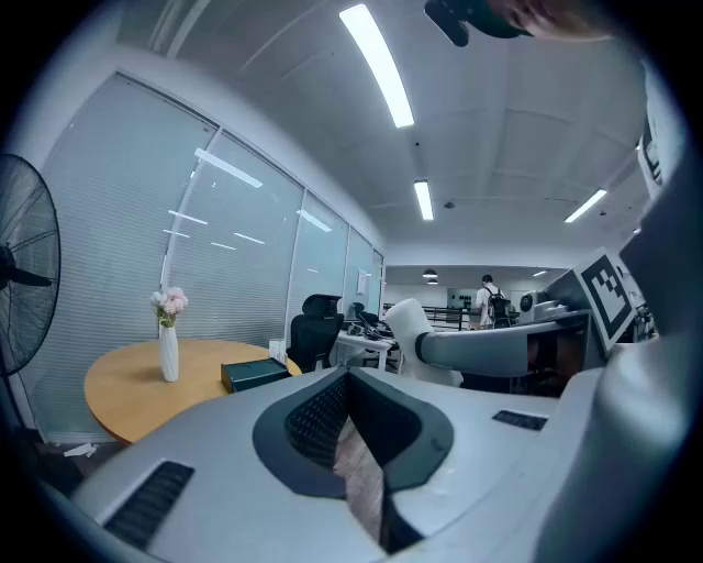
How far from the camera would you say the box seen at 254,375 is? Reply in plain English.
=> The distance from the camera to the box seen at 254,375 is 1.8ft.
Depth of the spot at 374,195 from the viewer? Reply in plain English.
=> The z-distance from the camera to the spot at 374,195 is 12.6ft.
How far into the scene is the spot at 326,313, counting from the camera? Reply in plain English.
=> From the lens, the spot at 326,313 is about 4.1ft away.
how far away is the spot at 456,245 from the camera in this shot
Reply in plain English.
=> The z-distance from the camera to the spot at 456,245 is 13.2ft.
